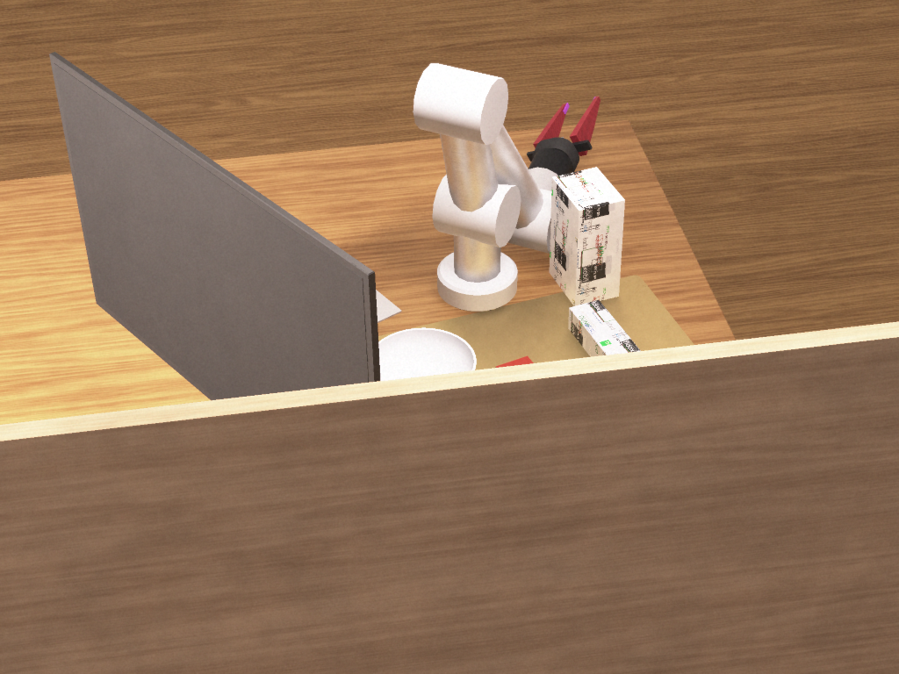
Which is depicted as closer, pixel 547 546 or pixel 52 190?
pixel 547 546

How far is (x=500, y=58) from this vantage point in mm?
4391

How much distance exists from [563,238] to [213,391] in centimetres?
54.3

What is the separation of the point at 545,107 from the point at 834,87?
770 mm

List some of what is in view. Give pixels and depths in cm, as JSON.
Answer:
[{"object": "box", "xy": [586, 236], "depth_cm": 211.2}]

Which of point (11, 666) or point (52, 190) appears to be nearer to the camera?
point (11, 666)

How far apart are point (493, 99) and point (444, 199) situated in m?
0.192

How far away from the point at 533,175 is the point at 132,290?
24.16 inches

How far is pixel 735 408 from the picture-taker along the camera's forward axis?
1.368 meters

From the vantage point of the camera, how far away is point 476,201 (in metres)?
2.078

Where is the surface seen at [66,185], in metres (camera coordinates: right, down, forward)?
(-0.581, -0.230, 2.438)

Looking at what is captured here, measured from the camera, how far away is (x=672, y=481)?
1410 millimetres

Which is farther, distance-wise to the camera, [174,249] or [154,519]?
[174,249]

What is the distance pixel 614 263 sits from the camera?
2158mm

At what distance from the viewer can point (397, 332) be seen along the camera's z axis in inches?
81.76

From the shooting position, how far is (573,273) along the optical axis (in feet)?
7.064

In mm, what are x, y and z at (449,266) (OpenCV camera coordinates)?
(1, -97, 2199)

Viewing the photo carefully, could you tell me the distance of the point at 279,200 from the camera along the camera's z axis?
2.397 metres
